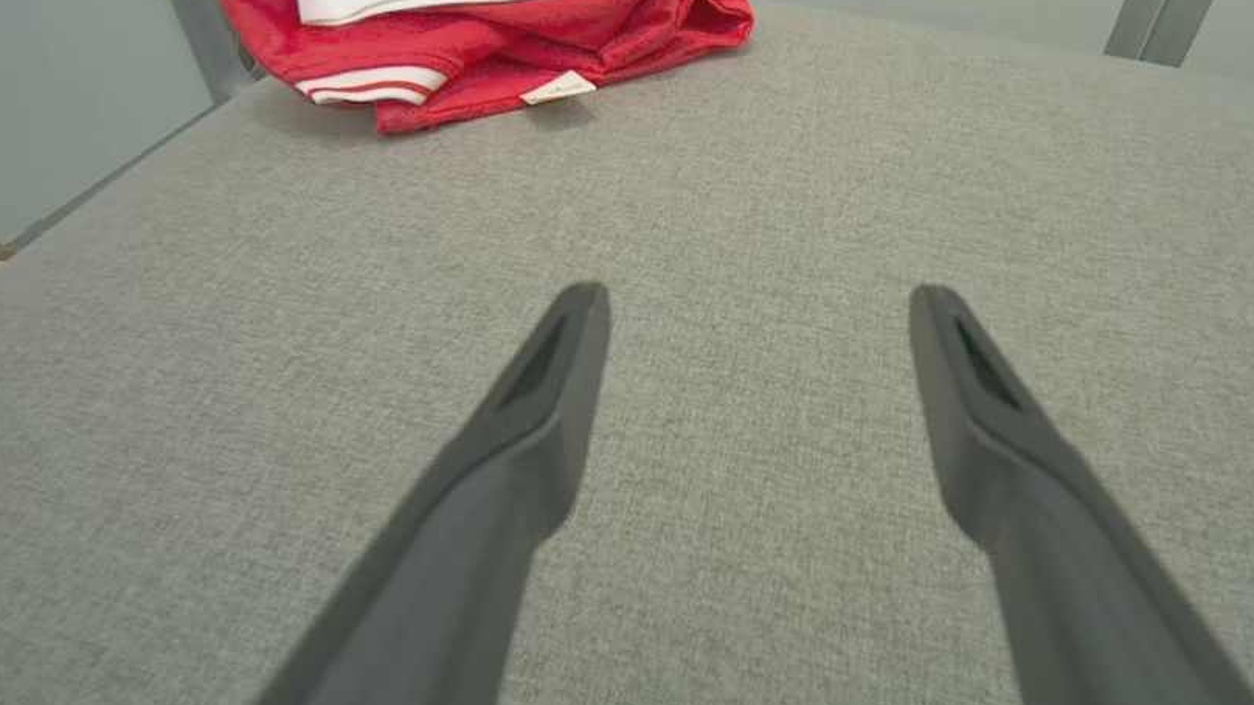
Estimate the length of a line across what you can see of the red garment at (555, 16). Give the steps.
True size: about 22.5 cm
Edge pixels: (241, 38), (749, 4)
Apparent size = sqrt((749 - 241)^2 + (38 - 4)^2) = 509 px
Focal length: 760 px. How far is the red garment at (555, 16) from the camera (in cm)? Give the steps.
Depth = focal length * true size / apparent size = 760 * 22.5 / 509 = 33.6 cm
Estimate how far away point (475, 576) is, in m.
0.07
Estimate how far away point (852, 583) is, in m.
0.18
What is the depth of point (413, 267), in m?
0.25
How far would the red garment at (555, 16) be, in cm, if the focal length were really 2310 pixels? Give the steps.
Depth = focal length * true size / apparent size = 2310 * 22.5 / 509 = 102.1 cm
